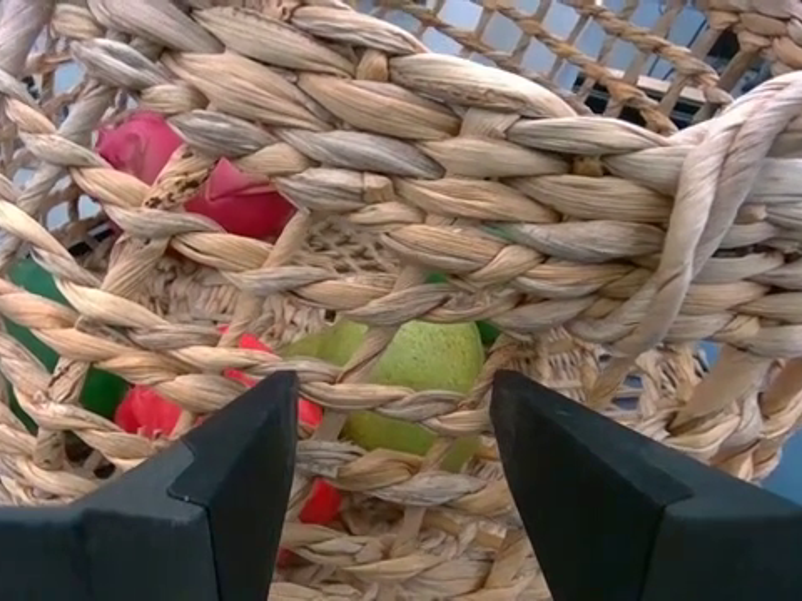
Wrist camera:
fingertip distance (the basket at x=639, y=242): 0.053 m
